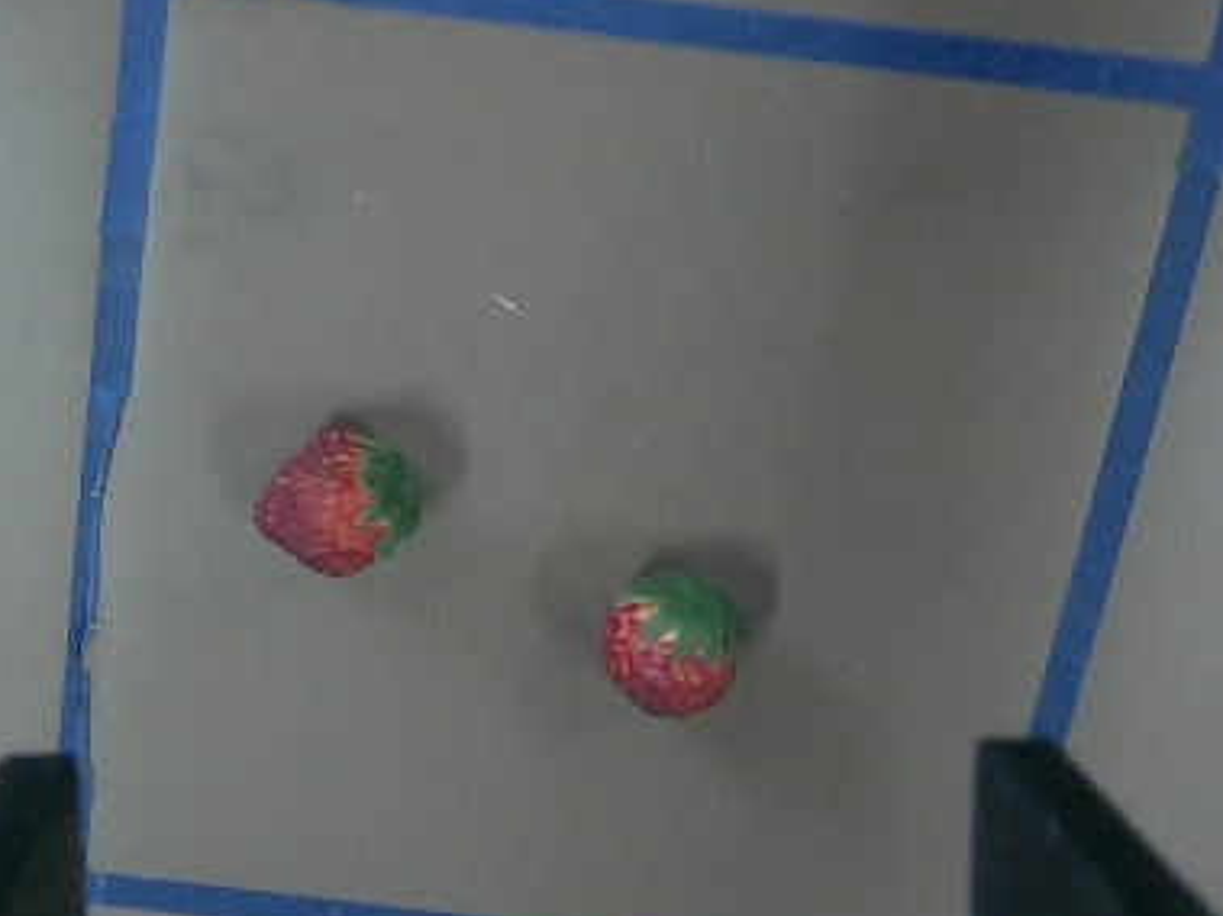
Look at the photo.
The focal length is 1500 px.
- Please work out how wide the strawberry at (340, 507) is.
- 31 millimeters.
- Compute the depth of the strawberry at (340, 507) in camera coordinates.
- 327 millimeters.
